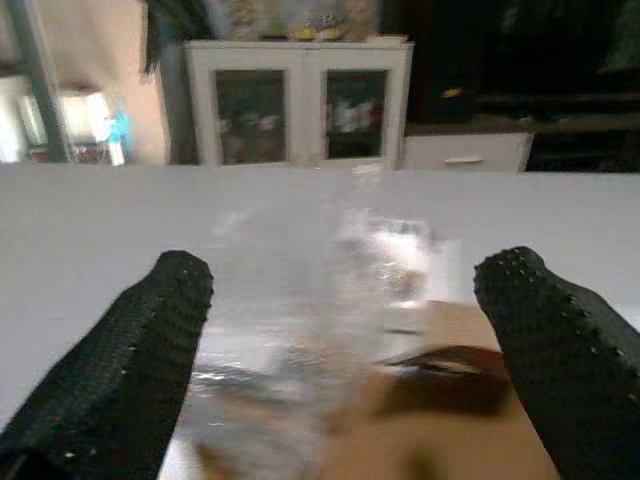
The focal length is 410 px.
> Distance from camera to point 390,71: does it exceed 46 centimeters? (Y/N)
Y.
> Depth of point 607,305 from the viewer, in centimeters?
7.3
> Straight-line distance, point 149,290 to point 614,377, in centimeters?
7.8
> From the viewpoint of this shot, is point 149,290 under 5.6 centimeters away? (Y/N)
N.
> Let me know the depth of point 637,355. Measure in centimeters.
6.1
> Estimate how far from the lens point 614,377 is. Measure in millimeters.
61
